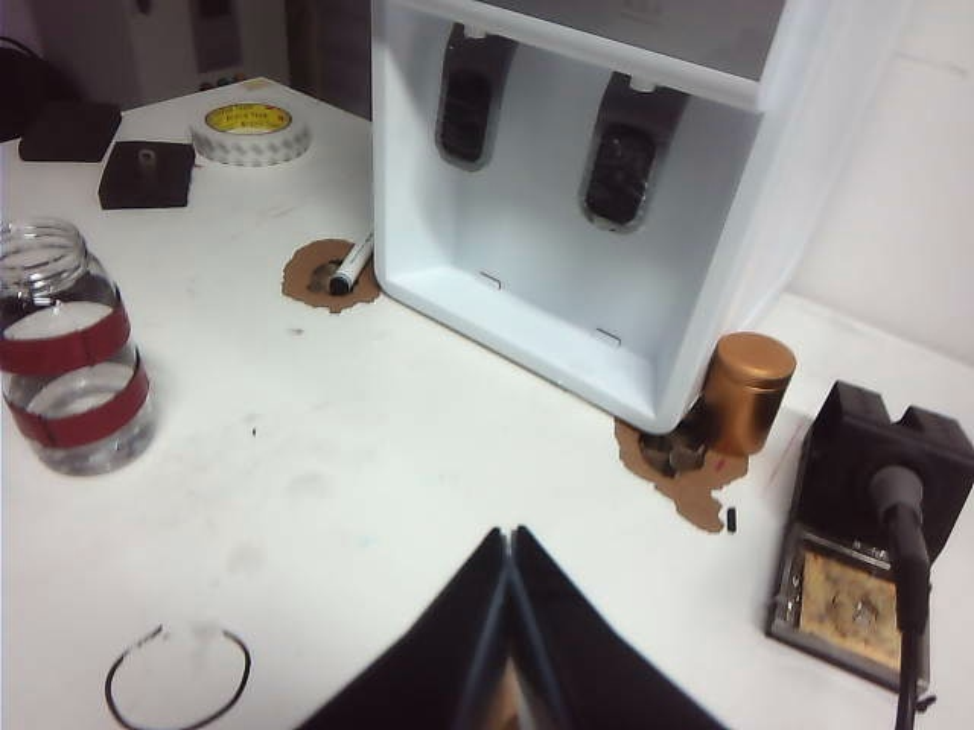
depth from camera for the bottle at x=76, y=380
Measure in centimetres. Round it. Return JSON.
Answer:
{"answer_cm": 33}
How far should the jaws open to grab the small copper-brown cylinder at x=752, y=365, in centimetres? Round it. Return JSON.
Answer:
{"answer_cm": 4}
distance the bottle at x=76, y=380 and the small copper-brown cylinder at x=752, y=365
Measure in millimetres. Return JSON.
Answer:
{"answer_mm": 359}
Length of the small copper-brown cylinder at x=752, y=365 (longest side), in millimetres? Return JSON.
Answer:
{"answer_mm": 77}
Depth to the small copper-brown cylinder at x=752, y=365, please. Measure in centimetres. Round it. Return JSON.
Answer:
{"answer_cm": 41}
